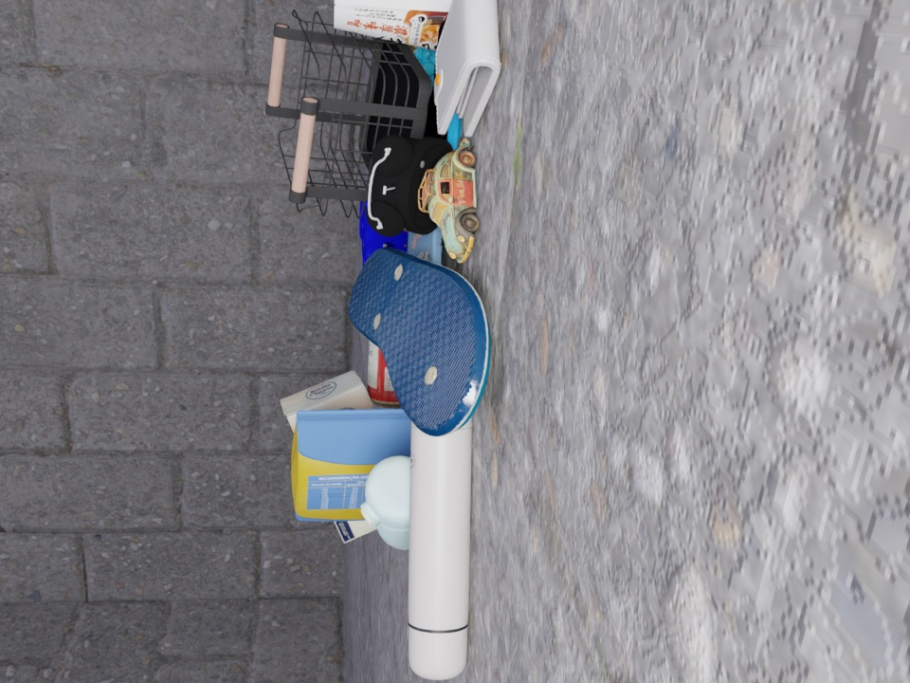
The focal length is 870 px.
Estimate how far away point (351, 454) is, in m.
0.927
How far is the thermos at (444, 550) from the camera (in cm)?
74.3
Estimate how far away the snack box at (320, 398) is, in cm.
112.5
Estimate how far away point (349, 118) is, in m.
0.896
